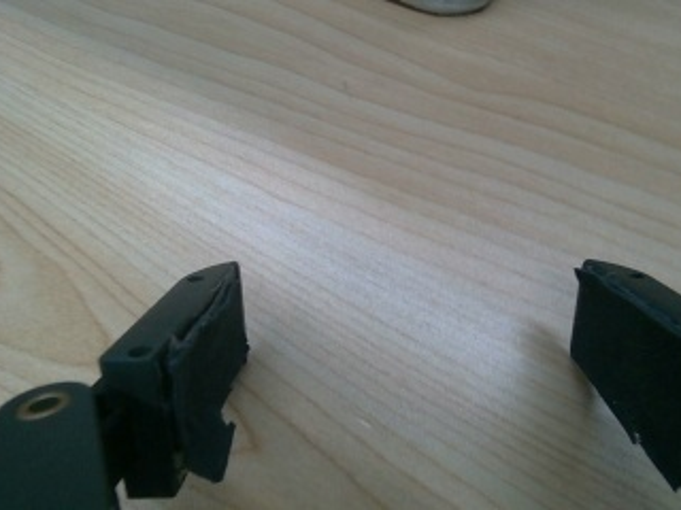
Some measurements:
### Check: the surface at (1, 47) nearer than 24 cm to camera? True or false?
true

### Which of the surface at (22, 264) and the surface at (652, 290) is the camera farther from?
The surface at (22, 264), it's more distant.

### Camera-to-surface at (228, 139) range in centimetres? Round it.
14 cm, roughly.

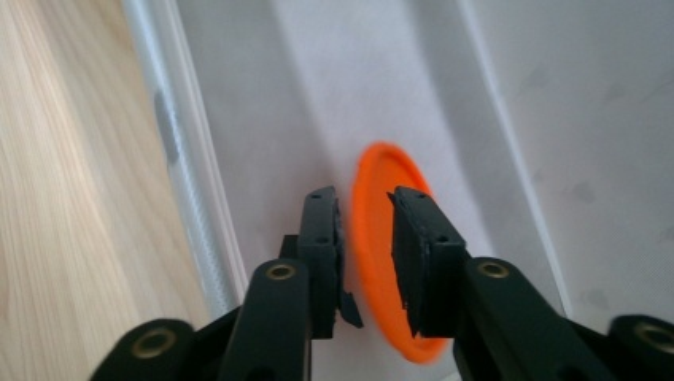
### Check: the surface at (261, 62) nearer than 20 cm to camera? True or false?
false

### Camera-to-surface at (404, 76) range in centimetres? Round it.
31 cm, roughly.

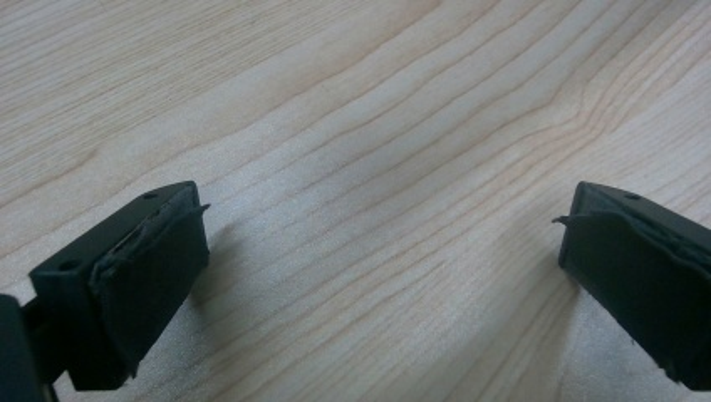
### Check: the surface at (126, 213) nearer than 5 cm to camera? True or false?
false

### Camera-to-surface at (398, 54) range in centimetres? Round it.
12 cm, roughly.

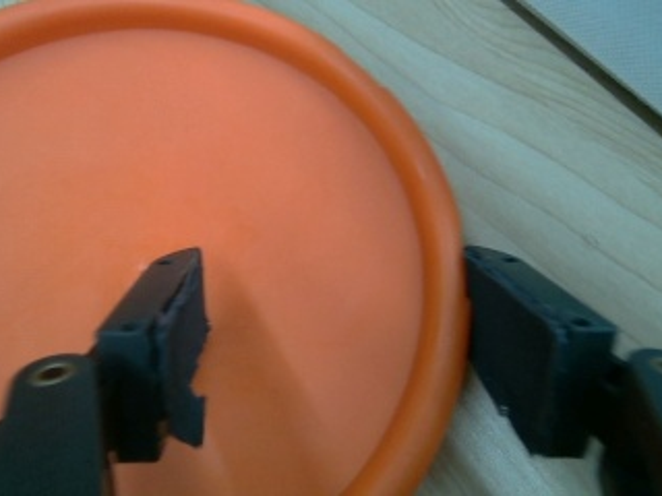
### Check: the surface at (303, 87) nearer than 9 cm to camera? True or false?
false

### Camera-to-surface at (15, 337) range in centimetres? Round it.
9 cm, roughly.

